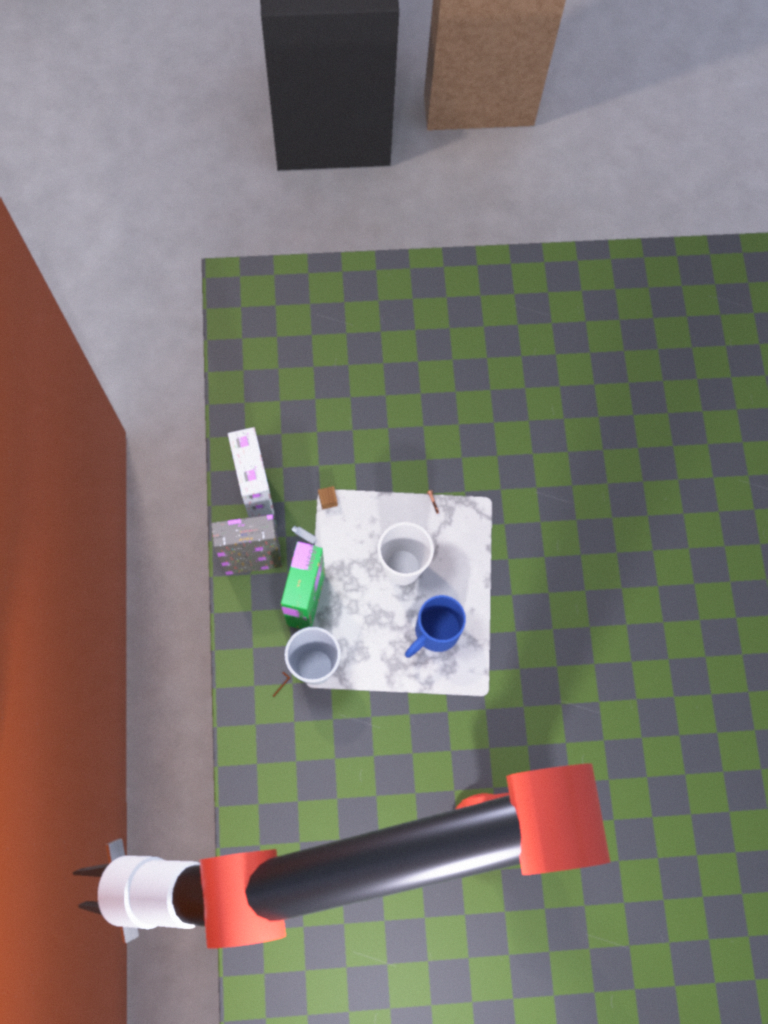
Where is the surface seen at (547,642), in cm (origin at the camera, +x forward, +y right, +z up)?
(168.3, 24.8, -19.8)

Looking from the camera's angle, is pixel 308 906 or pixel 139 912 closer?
pixel 308 906

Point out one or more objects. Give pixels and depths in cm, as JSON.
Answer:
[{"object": "cup", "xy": [312, 655], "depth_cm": 166.0}, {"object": "mug", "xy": [438, 625], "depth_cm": 167.9}]

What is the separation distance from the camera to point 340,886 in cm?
103.7

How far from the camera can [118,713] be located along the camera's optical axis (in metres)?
2.33

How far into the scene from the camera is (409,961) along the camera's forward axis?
1.54 metres

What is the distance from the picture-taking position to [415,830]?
1017mm

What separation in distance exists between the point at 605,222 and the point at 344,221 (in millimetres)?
659

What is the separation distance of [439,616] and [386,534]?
0.535 ft

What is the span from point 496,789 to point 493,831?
0.66m

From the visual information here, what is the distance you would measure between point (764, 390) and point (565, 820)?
3.585 ft

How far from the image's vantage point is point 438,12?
2482mm

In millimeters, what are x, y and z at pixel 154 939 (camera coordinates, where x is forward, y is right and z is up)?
(2280, -471, -877)

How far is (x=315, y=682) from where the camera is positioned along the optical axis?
5.144ft

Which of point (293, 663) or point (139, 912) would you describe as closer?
point (139, 912)

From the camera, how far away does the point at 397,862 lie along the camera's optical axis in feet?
3.32

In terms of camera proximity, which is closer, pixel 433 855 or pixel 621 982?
pixel 433 855

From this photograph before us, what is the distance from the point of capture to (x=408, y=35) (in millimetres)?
2955
